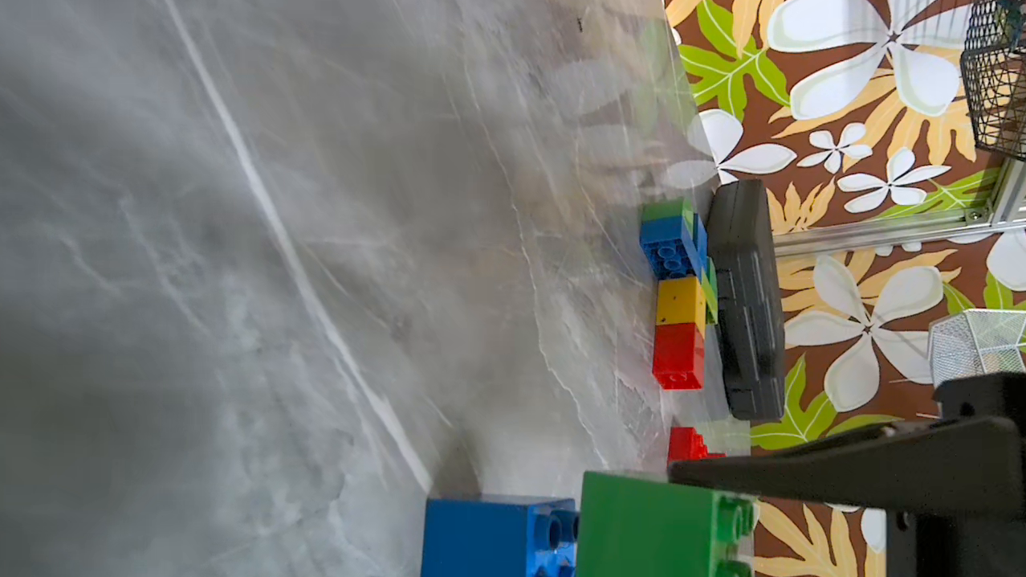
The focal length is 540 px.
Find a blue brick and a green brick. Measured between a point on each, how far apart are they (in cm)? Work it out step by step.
Blue brick: at (497, 565), depth: about 15.9 cm
Green brick: at (663, 534), depth: about 14.0 cm
Offset across the image: about 4.9 cm
Depth offset = 15.9 - 14.0 = 1.9 cm
Straight-line distance = sqrt(offset across the image^2 + depth offset^2) = sqrt(4.9^2 + 1.9^2) = 5.3 cm
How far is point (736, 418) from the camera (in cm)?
68.3
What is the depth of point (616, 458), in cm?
32.4
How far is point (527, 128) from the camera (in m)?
0.257
